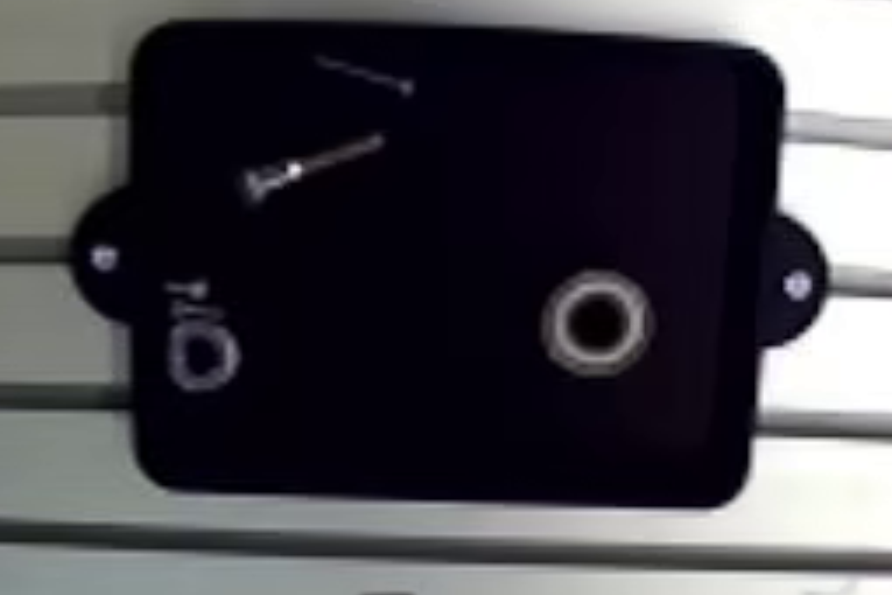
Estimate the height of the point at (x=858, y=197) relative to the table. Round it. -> 0 in
